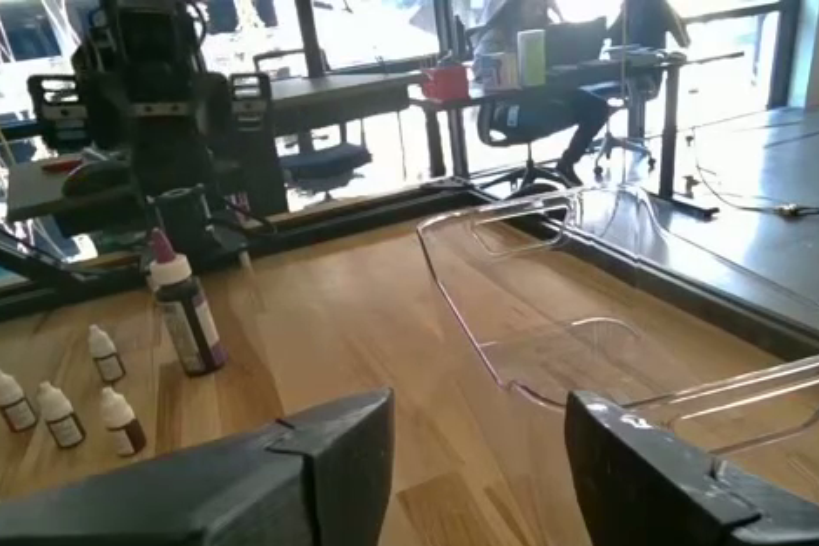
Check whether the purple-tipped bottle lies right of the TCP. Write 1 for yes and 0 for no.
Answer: 0
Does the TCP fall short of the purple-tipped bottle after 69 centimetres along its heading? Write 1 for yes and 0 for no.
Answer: 0
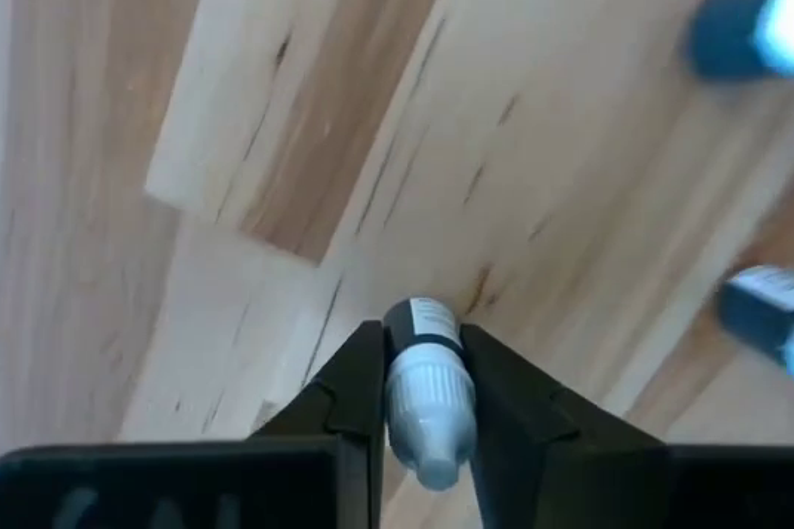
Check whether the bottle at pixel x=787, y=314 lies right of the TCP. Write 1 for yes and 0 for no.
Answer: 1
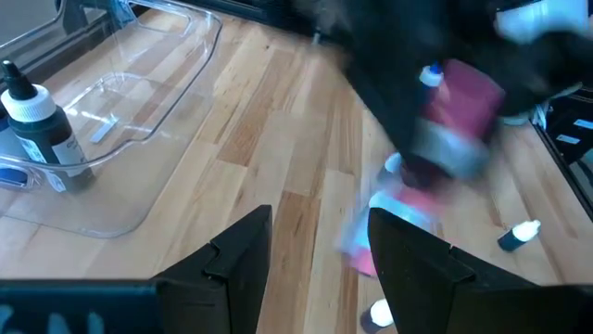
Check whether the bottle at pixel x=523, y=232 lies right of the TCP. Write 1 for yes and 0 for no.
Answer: 1
